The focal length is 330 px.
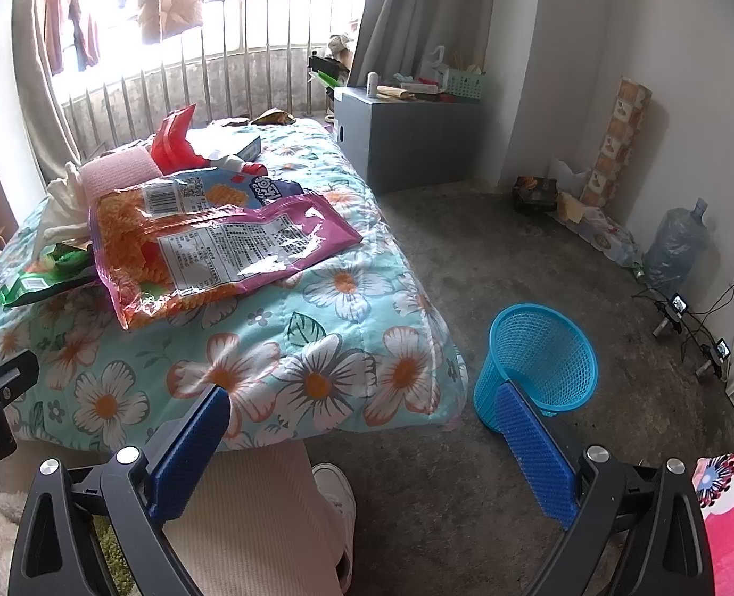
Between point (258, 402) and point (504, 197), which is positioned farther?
point (504, 197)

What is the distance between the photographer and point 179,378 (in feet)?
0.588

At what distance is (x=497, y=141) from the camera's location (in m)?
1.321

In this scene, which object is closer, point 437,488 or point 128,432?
point 128,432

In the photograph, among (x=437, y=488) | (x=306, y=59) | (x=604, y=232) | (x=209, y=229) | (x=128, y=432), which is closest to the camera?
(x=128, y=432)

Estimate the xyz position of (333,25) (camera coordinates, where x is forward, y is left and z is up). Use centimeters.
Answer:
(173.3, 22.6, 194.3)

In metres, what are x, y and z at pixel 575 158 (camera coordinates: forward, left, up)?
(1.454, -1.178, 0.784)

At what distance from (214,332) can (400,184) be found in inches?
50.53

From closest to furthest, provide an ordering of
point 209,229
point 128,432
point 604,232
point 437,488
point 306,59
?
point 128,432
point 209,229
point 437,488
point 604,232
point 306,59

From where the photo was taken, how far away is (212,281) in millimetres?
206

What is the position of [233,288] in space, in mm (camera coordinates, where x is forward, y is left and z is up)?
(214, 92, 6)

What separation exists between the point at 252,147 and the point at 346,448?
59.0cm

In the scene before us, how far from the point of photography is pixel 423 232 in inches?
46.20

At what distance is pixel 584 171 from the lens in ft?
4.603

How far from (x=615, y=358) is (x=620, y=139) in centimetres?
101.3

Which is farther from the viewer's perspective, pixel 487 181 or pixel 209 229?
pixel 487 181

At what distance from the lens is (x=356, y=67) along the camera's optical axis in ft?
3.885

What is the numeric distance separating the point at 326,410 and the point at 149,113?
2511 mm

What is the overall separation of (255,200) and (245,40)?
2.233m

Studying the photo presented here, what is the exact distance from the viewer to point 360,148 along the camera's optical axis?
122.5cm

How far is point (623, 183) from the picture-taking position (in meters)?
1.224

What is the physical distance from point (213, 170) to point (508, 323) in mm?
624

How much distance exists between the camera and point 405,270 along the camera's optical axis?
0.272 metres
